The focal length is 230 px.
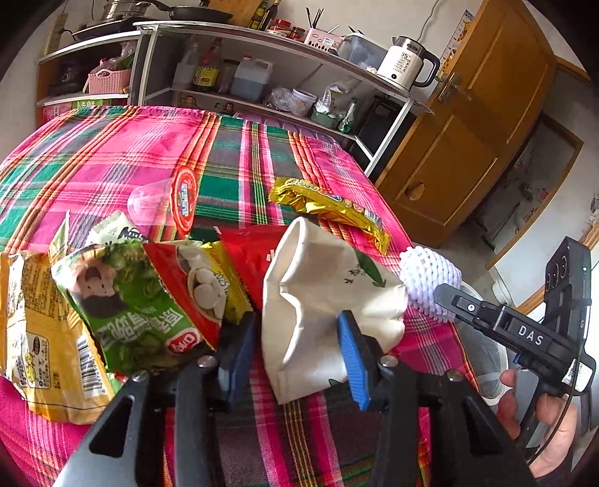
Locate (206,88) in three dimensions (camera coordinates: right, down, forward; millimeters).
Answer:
(-423, -796, 809)

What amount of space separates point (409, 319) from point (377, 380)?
0.129 m

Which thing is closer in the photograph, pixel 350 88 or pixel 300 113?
pixel 350 88

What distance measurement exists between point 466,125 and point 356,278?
4.016ft

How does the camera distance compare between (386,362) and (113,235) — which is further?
(113,235)

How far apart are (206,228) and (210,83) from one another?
3.481ft

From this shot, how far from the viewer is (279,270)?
0.376 feet

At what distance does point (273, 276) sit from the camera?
11.3 cm

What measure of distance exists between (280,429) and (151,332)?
0.077 meters

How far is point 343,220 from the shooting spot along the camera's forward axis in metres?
0.204

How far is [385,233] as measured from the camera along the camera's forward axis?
8.88 inches

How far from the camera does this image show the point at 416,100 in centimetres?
64.5

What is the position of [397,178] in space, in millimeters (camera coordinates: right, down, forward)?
(507, -393, 1025)

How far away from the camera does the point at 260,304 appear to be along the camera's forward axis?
4.89 inches

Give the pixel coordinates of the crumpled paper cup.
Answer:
[318,300]

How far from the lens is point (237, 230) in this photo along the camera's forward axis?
6.65 inches

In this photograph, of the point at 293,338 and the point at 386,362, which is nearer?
the point at 386,362

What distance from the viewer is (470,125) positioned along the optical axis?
0.758 metres
